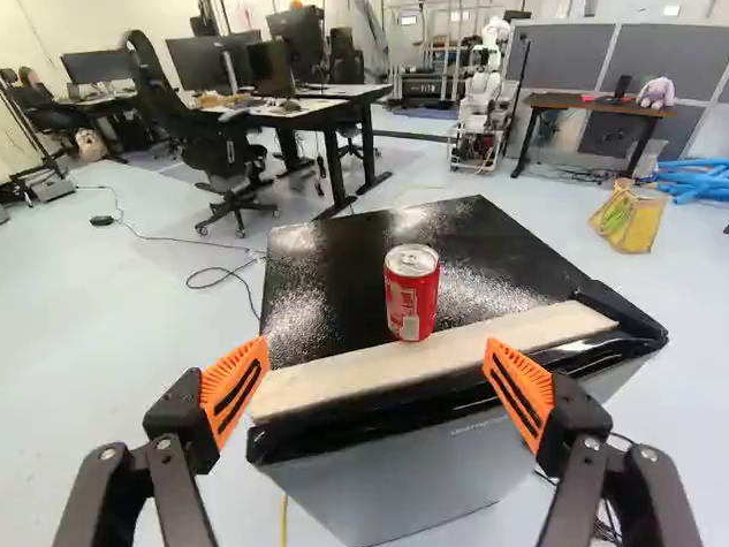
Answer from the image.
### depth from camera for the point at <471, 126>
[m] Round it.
2.71 metres

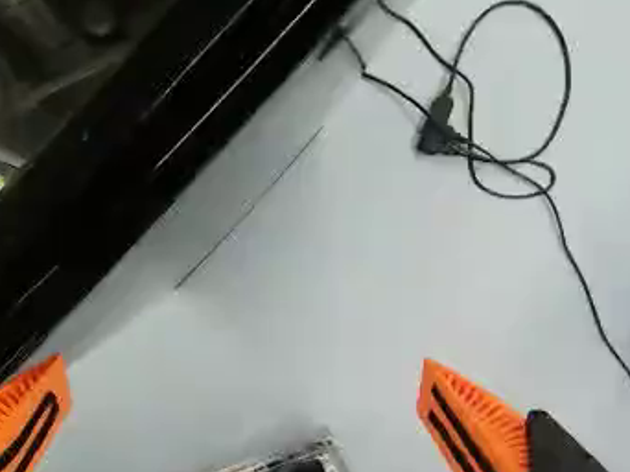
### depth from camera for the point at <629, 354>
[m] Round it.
1.10 metres

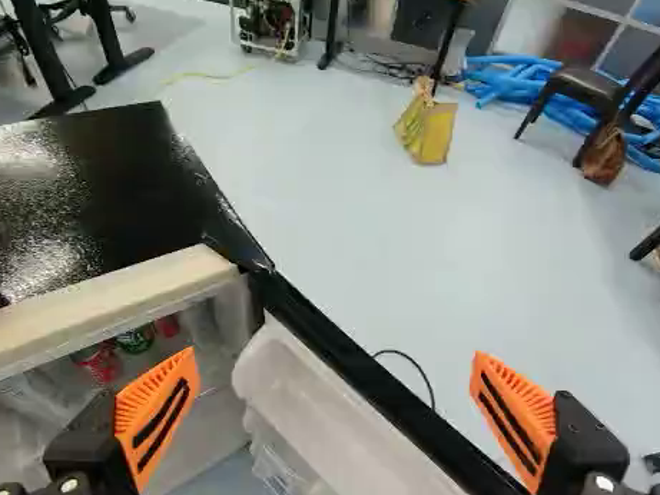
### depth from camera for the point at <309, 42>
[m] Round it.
3.24 metres

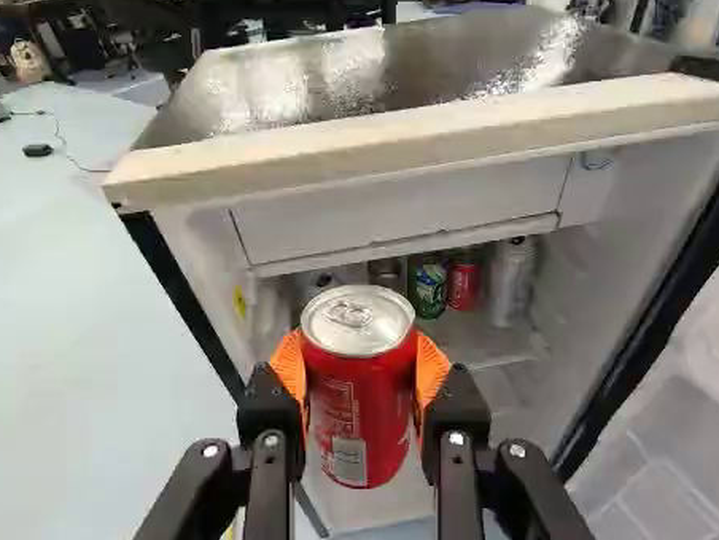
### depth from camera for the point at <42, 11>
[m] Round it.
3.89 metres

